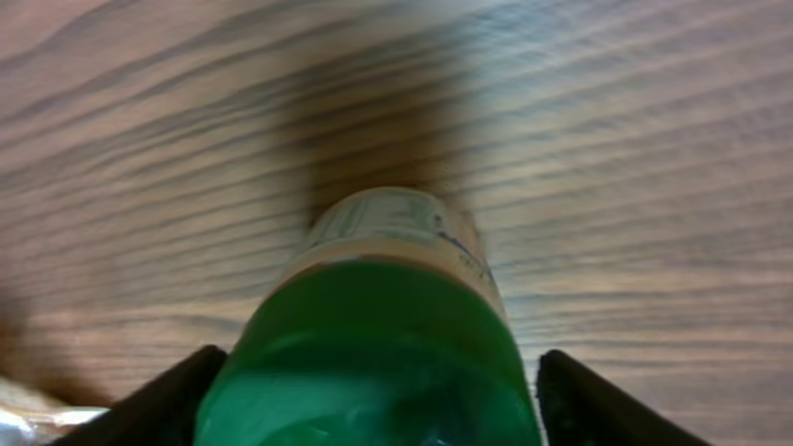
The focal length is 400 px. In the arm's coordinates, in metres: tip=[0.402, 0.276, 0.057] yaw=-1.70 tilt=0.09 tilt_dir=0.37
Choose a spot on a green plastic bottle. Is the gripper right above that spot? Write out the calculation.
Green plastic bottle: pixel (376, 363)
Spot straight below the gripper: (400, 260)
Gap right in the picture ≈ 0.000 m
Gap up in the picture ≈ 0.025 m, after correcting for the viewing angle (in raw pixels, the point is below the landing spot)
Picture right, in the arm's axes = (cos(yaw), sin(yaw)) = (cos(-1.70), sin(-1.70)) = (-0.129, -0.992)
Picture up, in the arm's axes = (-sin(yaw), cos(yaw)) = (0.992, -0.129)
Move = gap right × picture right + gap up × picture up = 0.000 × (-0.129, -0.992) + 0.025 × (0.992, -0.129) = (0.025, -0.003) m
Goal = tip + move = (0.402, 0.276) + (0.025, -0.003) = (0.427, 0.273) m
Length of the move = √(0.025² + (-0.003)²) = 0.025 m
Lined up (within 0.02 m)? 0.025 ≥ 0.02, so no
